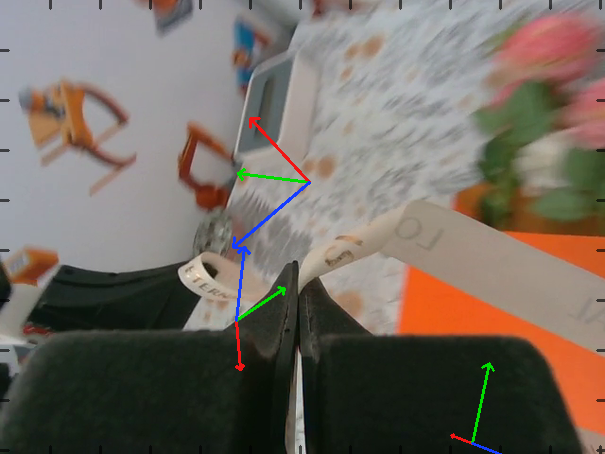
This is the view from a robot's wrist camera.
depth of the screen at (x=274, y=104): 24.5 inches
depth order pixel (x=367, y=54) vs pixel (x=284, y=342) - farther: pixel (x=367, y=54)
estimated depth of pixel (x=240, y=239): 26.3 inches
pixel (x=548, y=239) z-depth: 12.0 inches
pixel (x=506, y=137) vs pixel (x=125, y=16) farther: pixel (x=125, y=16)
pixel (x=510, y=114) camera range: 13.5 inches
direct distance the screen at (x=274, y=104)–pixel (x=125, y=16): 11.2 inches
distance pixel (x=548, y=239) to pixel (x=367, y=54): 16.2 inches
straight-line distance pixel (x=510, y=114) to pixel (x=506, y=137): 0.9 inches
